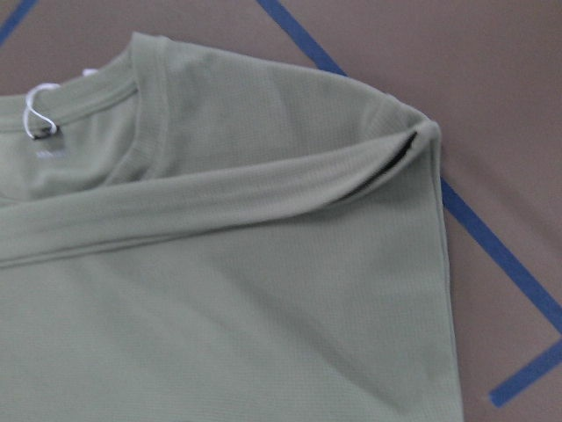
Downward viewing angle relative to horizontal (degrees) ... 79°
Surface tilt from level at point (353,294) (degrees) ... 0°
